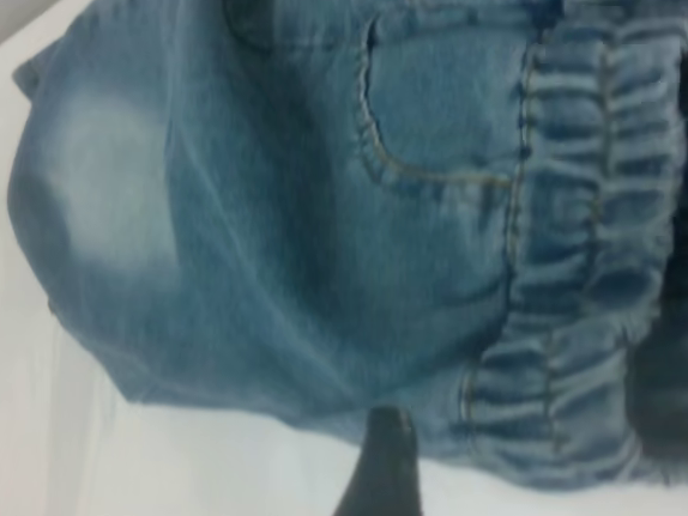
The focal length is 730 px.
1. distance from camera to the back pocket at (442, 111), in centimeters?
Around 21.2 centimeters.
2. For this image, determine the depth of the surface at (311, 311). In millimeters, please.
Close to 239 millimeters.
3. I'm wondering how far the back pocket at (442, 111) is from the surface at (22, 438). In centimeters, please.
approx 53.9 centimeters
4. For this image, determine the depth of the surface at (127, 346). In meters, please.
Roughly 0.372 meters.
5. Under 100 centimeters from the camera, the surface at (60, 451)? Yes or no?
yes
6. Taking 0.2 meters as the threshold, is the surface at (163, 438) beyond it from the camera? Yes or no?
yes
